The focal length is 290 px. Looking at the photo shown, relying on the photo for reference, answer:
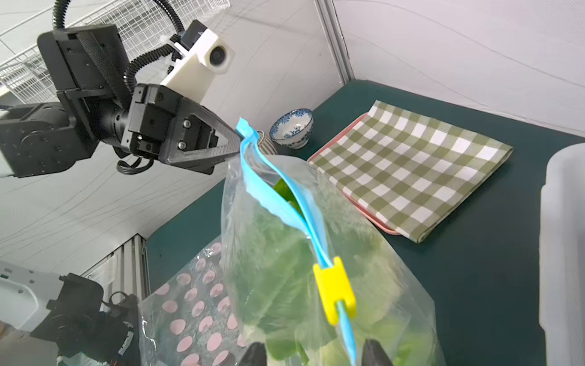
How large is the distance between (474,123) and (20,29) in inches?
33.77

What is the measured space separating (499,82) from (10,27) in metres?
0.874

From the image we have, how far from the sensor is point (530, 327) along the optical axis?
29.8 centimetres

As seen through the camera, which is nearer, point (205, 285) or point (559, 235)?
point (559, 235)

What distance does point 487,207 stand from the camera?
0.417m

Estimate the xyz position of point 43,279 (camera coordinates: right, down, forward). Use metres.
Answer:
(-0.360, 0.131, 0.433)

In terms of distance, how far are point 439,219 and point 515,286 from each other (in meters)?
0.122

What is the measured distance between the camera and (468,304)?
1.109 ft

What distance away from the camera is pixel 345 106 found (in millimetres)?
803

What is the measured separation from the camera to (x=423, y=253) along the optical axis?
0.409 m

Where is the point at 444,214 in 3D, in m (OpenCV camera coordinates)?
(0.231, 0.045, 0.425)

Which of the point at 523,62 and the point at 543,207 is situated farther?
the point at 523,62

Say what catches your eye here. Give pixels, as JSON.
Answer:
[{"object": "yellow slider", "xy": [335, 288]}]

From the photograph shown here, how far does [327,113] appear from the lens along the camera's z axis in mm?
816

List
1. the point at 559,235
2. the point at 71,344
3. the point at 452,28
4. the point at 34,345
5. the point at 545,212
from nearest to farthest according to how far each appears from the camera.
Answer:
the point at 559,235 → the point at 545,212 → the point at 71,344 → the point at 452,28 → the point at 34,345

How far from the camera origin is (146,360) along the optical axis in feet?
1.573

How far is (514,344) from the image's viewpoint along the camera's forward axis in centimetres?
29.3

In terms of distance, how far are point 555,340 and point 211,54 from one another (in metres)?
0.375
